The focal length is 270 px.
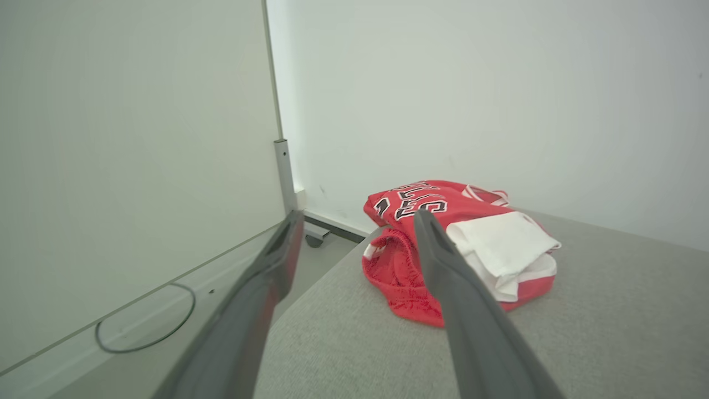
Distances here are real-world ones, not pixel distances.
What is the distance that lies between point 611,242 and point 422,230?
451 millimetres

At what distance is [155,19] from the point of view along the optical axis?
0.57 meters

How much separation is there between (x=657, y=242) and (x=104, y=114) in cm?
102.2

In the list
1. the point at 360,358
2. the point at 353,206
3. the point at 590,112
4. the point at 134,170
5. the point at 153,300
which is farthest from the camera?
the point at 353,206

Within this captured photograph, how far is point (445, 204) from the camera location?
0.35 meters

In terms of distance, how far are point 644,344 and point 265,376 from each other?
35.3cm

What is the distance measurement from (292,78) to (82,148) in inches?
23.93

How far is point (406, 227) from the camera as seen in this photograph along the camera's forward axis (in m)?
0.32

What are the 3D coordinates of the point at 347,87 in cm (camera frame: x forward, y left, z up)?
(80.5, 2.7, 37.7)

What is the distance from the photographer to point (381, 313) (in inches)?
11.75

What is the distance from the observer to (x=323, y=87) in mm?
847

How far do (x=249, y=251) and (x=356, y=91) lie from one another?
633 mm

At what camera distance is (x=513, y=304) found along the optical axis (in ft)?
0.90

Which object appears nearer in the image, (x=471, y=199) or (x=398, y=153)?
(x=471, y=199)

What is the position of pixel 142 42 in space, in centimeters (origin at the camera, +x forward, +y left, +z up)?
(56.5, 47.3, 37.6)

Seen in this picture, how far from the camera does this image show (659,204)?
0.52m

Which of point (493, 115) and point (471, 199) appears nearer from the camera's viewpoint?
point (471, 199)

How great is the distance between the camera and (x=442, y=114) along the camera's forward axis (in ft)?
2.26

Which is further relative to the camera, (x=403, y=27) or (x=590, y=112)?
(x=403, y=27)

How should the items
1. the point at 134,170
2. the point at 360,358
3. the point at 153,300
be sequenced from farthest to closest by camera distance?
the point at 153,300, the point at 134,170, the point at 360,358

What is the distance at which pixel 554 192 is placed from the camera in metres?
0.62

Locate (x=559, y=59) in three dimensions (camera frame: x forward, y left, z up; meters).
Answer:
(0.534, -0.415, 0.315)

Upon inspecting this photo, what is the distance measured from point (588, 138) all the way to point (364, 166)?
562 mm
